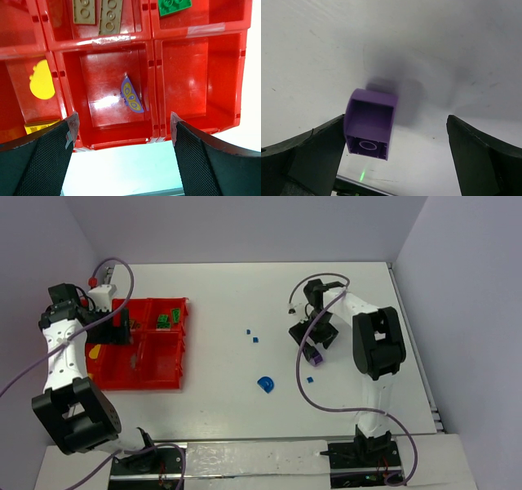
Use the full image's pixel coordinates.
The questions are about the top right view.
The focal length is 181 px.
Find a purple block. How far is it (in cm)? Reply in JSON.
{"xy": [370, 124], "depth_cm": 12.6}
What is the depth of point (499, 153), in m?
0.069
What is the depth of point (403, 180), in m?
0.313
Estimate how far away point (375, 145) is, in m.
0.142
